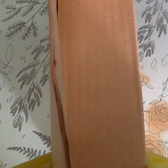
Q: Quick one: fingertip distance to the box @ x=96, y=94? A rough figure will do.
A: 4 centimeters
